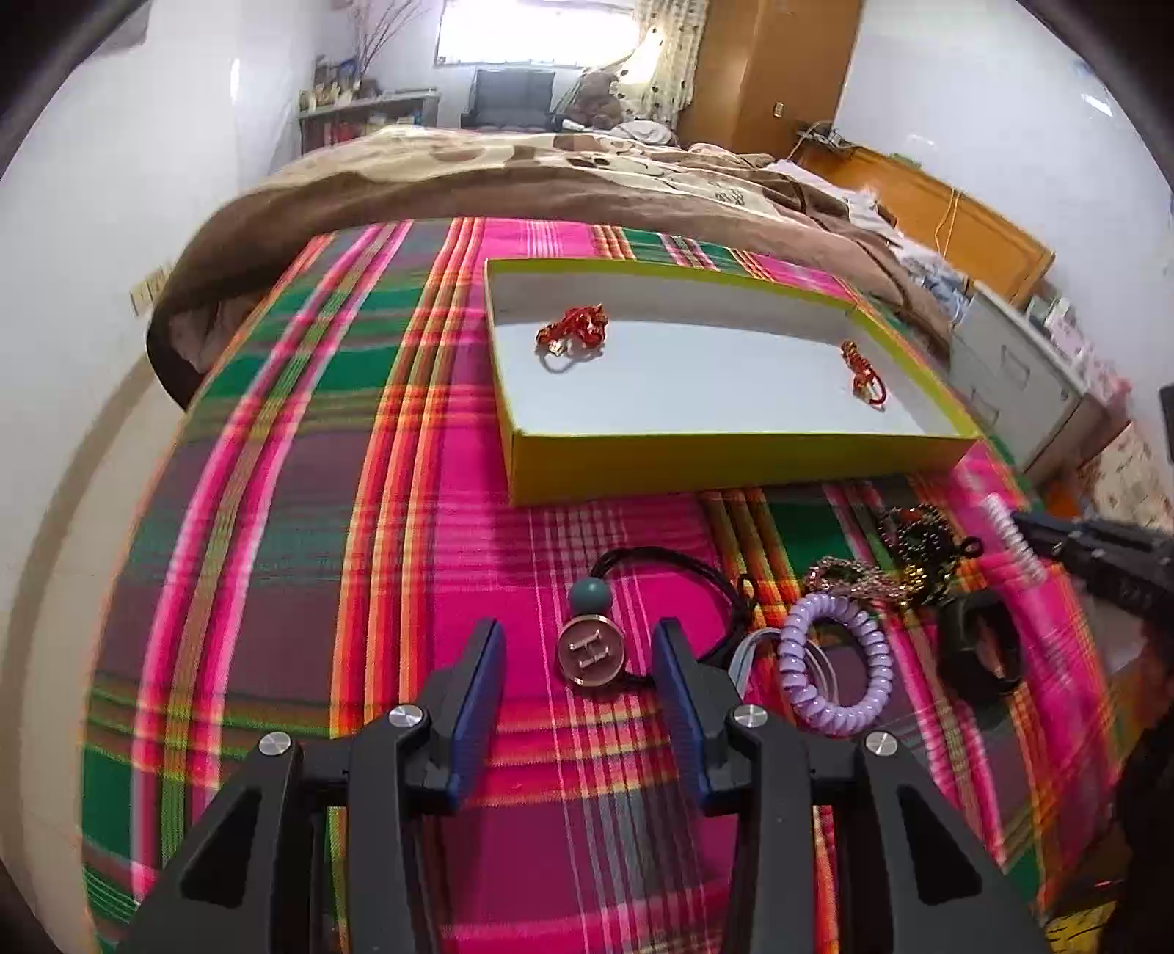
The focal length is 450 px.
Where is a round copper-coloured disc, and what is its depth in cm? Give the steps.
Position in the image: (588, 654)
Endpoints: (556, 651), (625, 651)
Size in the image = 625 - 556 = 69 px
Actual size ~ 1.9 cm
Distance from the camera = focal length * actual size / size in the image = 450 * 1.9 / 69 = 12.4 cm
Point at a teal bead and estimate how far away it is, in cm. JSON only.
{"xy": [588, 597], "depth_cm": 13.0}
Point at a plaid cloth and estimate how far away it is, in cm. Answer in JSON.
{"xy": [328, 531], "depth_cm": 13.8}
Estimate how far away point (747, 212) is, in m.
0.81
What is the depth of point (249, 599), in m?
0.12
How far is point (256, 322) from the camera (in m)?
0.21
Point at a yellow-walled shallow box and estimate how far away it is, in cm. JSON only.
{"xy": [719, 379], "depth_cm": 22.5}
